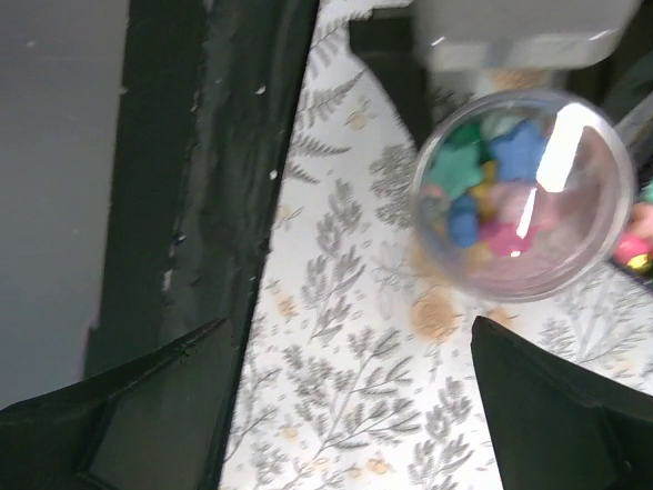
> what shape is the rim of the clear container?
round, like a circle
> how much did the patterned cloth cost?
can't tell from the photo
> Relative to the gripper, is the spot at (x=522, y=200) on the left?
No
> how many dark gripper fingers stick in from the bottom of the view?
two
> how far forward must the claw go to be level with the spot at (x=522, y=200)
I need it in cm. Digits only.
4.8
